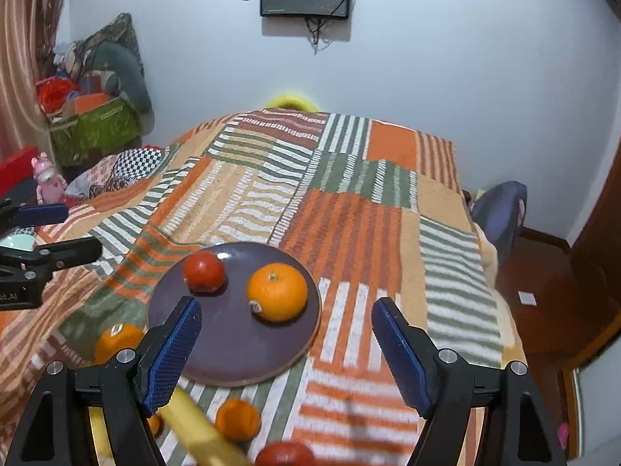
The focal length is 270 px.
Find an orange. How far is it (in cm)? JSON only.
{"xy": [276, 290], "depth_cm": 26.1}
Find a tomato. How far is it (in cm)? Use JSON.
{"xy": [204, 272], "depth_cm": 29.0}
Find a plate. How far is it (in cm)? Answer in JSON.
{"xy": [238, 351], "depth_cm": 25.1}
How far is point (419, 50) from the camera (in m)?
0.902
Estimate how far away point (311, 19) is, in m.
0.932
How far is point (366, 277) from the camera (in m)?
0.324
